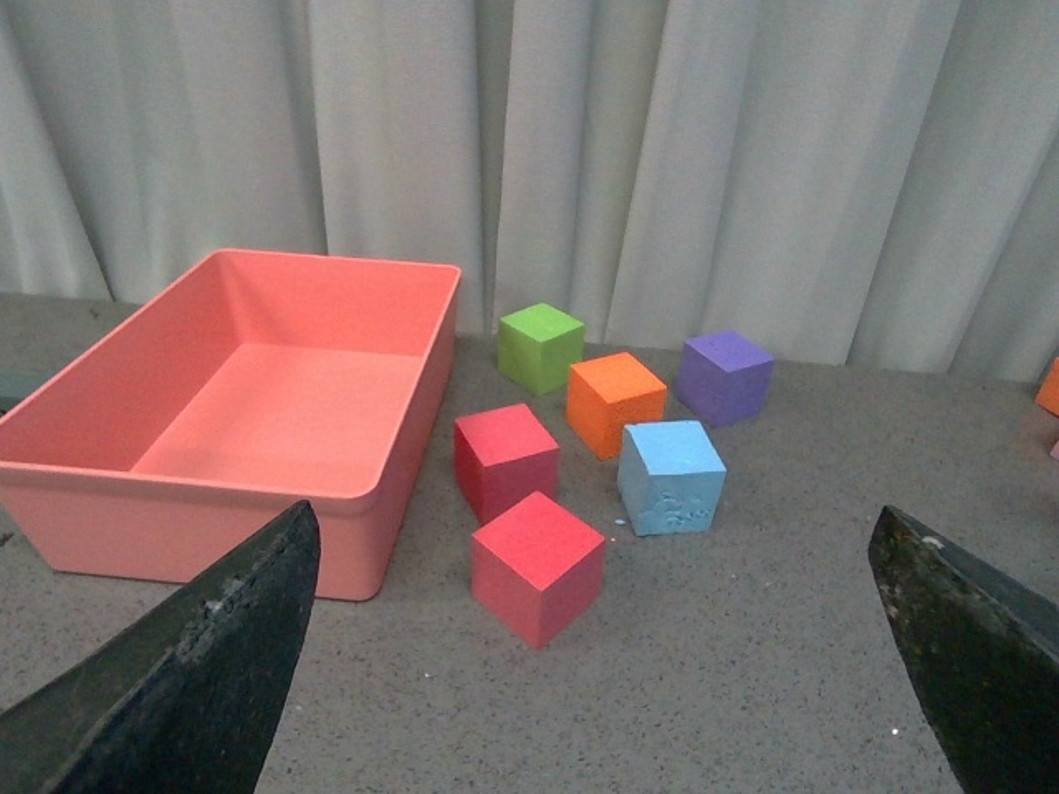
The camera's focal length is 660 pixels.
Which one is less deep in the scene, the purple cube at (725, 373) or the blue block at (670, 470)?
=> The blue block.
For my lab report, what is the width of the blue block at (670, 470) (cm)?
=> 8.3 centimeters.
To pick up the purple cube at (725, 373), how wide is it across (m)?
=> 0.079 meters.
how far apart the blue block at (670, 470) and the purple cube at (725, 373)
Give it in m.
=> 0.156 meters.
